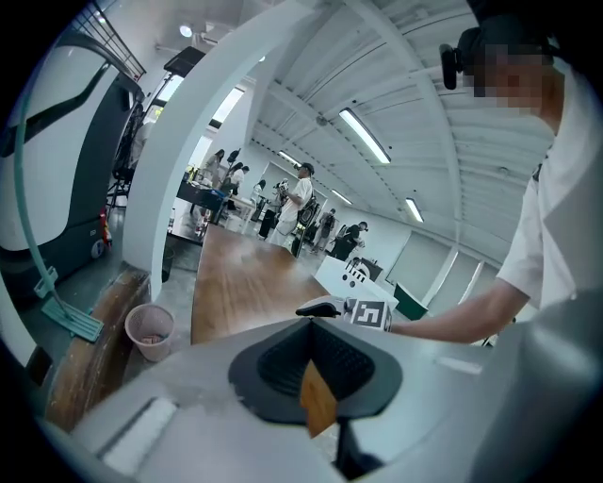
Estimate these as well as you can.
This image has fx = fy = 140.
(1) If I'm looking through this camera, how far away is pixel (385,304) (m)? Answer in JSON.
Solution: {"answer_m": 0.22}
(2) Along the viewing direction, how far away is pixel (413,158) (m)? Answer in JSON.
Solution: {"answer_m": 1.93}
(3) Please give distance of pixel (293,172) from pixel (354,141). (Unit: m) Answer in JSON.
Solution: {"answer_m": 3.13}
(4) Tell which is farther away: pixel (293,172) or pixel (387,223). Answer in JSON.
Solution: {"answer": "pixel (293,172)"}
